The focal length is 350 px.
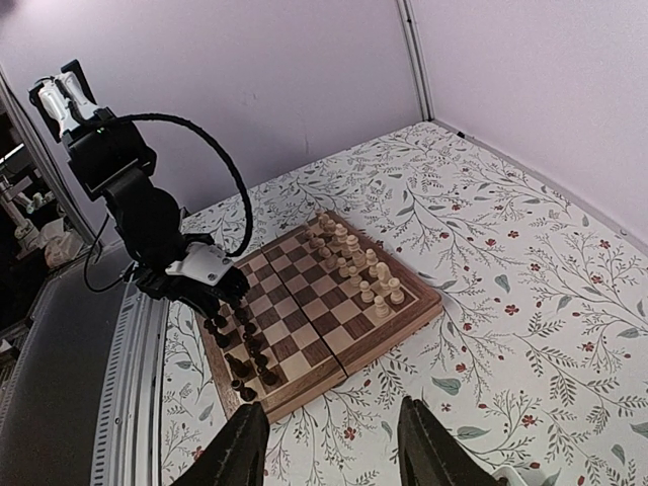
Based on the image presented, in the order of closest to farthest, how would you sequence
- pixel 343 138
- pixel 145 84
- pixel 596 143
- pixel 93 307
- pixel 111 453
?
pixel 111 453, pixel 596 143, pixel 93 307, pixel 145 84, pixel 343 138

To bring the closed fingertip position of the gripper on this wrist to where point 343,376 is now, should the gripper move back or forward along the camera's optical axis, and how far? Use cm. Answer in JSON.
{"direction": "forward", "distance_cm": 27.3}

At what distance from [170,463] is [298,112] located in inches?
31.29

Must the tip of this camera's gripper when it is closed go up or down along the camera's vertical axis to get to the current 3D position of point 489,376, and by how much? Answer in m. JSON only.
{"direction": "down", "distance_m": 0.091}

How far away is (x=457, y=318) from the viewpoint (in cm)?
39.0

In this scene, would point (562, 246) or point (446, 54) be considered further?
point (446, 54)

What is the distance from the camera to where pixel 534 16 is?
404 mm

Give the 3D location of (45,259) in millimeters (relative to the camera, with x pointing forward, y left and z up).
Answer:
(931, 981, -66)

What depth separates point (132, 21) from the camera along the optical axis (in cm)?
60.3

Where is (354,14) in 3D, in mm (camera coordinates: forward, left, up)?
(736, -73, 564)

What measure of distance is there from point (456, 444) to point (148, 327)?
59.8 centimetres

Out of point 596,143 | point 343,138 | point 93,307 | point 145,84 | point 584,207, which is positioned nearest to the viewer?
point 596,143

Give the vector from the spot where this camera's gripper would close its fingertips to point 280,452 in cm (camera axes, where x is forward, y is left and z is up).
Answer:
(22.8, 4.9, -17.4)

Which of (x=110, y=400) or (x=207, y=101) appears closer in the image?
(x=110, y=400)

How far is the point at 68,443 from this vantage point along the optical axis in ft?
1.223

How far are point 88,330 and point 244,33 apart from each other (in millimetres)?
748

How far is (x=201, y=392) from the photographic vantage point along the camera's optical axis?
410 mm

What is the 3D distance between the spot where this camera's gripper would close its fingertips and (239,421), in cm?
2.8

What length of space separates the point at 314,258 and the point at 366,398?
0.759 ft

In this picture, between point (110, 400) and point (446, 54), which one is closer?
point (110, 400)

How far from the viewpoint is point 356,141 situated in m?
0.927

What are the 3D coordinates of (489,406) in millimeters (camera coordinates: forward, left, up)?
(294, -165, -167)

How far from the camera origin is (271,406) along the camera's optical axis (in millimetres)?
343

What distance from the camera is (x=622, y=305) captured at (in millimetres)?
310

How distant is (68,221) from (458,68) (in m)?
1.227

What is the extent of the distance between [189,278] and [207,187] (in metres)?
0.561

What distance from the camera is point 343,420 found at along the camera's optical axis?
0.334 meters
